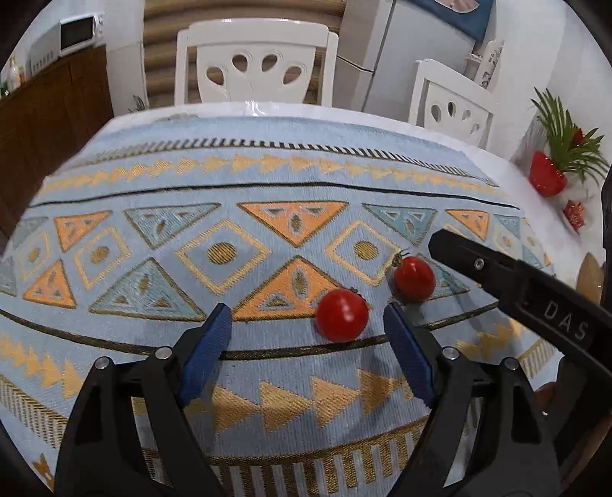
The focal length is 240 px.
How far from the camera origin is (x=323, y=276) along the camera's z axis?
14.9 centimetres

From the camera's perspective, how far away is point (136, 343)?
3.91 inches

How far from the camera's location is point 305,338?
124 mm

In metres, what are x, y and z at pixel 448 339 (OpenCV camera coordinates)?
(0.100, 0.066, 0.134)

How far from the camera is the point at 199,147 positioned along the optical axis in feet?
0.680

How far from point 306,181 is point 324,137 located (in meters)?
0.112

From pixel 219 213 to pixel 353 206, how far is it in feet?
0.346

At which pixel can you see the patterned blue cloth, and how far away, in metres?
[268,153], 0.212 metres

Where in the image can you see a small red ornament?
(574, 214)

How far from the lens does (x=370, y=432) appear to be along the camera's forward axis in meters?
0.094

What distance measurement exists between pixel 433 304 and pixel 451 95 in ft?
2.029

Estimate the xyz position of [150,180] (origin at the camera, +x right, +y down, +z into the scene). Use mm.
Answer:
(-139, -58, 173)

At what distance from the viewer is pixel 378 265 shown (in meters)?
0.162

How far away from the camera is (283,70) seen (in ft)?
1.393

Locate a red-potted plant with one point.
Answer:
[551, 172]

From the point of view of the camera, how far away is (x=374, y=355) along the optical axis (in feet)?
0.405

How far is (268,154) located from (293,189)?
52 mm

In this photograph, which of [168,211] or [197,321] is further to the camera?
[168,211]

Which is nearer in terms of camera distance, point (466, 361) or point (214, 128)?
point (466, 361)
